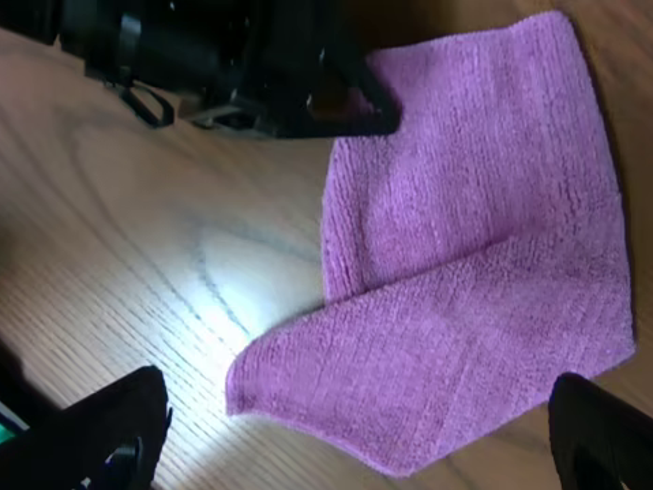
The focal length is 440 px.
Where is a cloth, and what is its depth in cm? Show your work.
Position in the image: (477, 281)
Opposite edges: (328, 183), (632, 321)
Apparent size = √((632 - 328)² + (321 - 183)²) = 334 px
Real size ≈ 19.1 cm
Distance from the camera = focal length · real size / apparent size = 440 · 19.1 / 334 = 25.2 cm
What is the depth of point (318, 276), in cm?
27.5
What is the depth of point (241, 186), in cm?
28.0
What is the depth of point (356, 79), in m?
0.220
